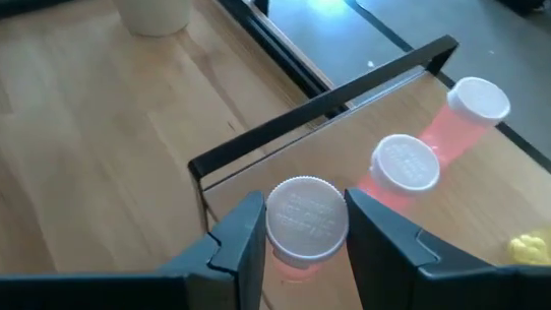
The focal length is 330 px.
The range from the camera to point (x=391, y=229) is 7.7 cm.
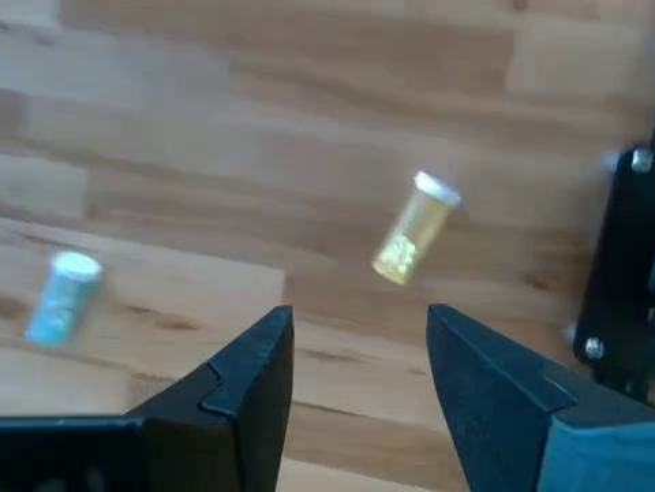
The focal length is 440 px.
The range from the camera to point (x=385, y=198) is 28.2 cm.
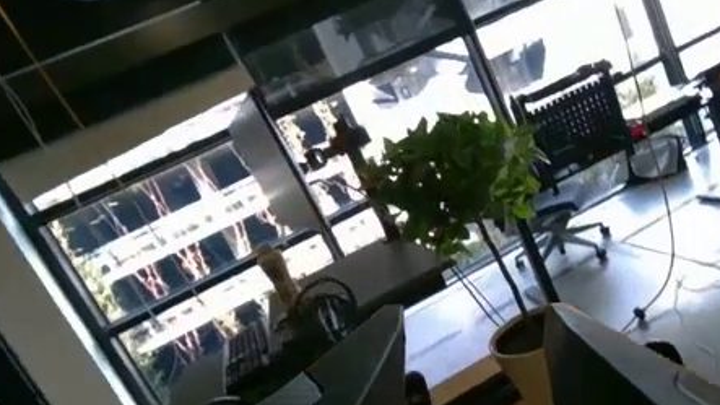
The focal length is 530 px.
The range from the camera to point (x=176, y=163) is 397.8 cm.
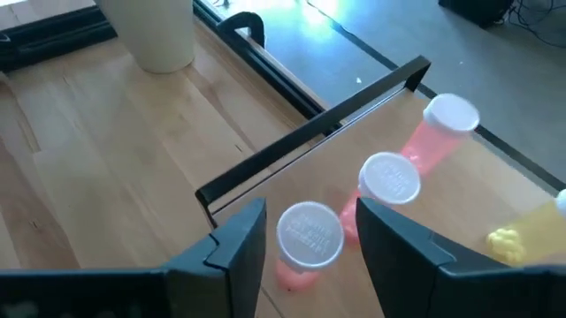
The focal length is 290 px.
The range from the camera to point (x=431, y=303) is 6.2 cm.
